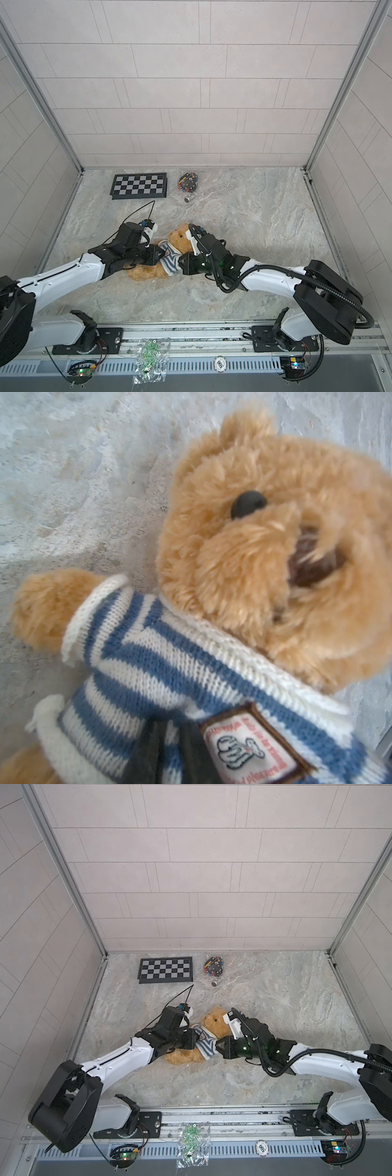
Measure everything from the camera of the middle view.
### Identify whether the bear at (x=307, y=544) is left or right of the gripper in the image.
Right

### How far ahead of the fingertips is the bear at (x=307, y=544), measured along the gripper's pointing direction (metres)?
0.009 m

